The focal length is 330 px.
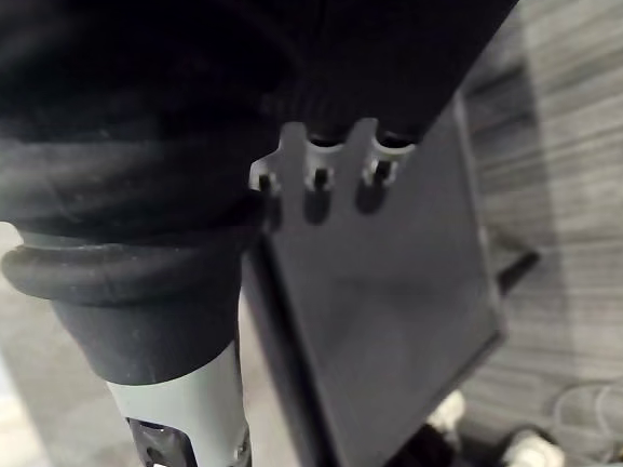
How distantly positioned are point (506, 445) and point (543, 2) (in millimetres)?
951

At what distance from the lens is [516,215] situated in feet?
2.164

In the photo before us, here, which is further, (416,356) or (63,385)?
(416,356)

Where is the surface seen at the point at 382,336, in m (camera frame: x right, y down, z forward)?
(0.072, 0.105, 0.327)

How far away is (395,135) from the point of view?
13.5 cm

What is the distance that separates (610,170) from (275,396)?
24.17 inches

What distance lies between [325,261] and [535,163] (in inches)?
20.48

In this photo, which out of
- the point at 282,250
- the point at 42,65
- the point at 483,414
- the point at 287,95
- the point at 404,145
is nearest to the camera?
the point at 42,65

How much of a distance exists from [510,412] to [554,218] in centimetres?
50.2

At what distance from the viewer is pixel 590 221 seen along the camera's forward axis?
1.886 ft

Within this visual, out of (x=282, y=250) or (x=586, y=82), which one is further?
(x=586, y=82)

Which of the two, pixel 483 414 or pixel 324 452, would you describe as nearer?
pixel 324 452

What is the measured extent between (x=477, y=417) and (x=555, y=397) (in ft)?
0.770

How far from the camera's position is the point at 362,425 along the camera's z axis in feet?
0.987

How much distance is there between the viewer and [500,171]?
2.159ft

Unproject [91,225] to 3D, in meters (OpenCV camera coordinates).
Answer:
(-0.031, -0.001, 0.045)

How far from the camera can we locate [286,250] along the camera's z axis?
0.889ft

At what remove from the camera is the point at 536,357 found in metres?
0.711

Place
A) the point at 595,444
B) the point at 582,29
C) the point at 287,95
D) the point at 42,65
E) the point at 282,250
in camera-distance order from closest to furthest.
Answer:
the point at 42,65, the point at 287,95, the point at 282,250, the point at 582,29, the point at 595,444

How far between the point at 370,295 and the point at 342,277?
0.041 m

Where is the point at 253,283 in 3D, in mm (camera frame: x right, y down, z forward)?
(-46, 40, 250)

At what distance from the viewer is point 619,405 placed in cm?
61.2

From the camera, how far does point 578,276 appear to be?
60.9cm
